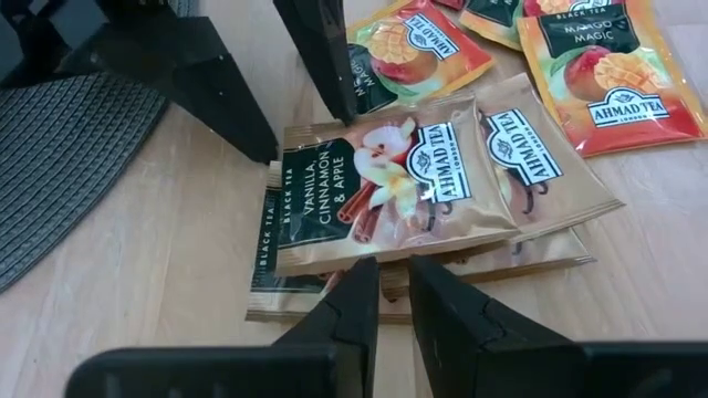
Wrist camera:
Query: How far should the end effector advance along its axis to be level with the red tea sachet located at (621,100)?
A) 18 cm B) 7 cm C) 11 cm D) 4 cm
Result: B)
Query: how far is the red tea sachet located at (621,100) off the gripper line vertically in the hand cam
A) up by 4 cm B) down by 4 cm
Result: A)
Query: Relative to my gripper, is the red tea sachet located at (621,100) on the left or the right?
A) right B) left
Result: A)
